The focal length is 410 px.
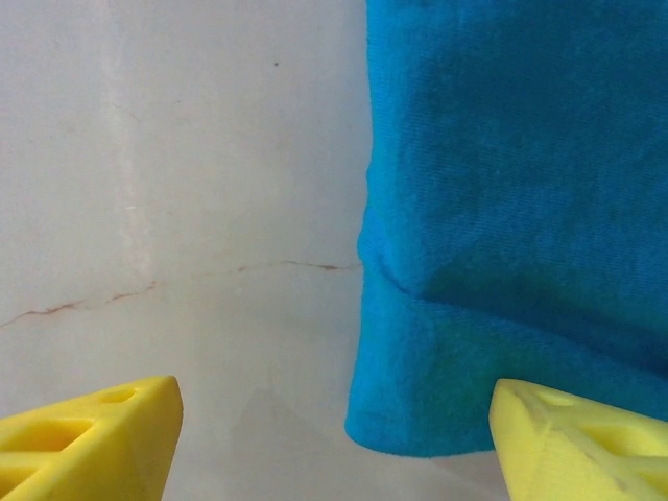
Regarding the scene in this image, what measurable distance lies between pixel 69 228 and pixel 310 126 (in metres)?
0.068

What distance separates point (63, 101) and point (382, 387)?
0.336 ft

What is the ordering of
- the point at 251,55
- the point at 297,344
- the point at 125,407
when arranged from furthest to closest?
1. the point at 297,344
2. the point at 251,55
3. the point at 125,407

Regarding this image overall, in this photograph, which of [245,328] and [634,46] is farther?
[245,328]

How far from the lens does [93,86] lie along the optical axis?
96mm

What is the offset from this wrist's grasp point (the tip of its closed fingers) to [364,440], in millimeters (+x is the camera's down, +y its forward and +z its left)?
(15, 10, -7)

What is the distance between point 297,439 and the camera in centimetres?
12.5

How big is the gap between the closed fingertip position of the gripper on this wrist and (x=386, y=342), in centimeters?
1.7

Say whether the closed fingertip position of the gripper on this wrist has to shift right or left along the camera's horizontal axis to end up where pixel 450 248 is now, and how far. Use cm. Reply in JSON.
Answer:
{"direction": "right", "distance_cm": 2.4}

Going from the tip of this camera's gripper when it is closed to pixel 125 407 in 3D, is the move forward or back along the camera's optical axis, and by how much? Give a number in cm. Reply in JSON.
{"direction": "back", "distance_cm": 1.9}

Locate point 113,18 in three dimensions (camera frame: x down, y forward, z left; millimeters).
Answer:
(-53, 92, 50)

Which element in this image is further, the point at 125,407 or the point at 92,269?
the point at 92,269

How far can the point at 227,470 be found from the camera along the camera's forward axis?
128mm

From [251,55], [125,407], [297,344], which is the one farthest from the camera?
[297,344]

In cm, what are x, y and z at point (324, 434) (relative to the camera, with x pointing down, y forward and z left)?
(5.6, 12.4, 0.2)

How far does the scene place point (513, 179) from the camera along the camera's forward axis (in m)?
0.090

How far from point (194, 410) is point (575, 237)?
112 mm

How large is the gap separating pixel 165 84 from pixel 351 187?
0.166ft

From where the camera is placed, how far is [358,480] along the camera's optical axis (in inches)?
5.09

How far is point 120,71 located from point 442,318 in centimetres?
9.3

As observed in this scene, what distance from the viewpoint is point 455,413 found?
0.321 ft

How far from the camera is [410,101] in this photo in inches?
3.26

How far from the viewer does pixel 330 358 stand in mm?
117

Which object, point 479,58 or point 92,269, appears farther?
point 92,269

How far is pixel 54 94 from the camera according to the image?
0.096 meters

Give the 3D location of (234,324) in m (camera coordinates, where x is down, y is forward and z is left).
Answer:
(0.020, 0.114, 0.027)

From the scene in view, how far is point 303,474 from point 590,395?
8.5 centimetres
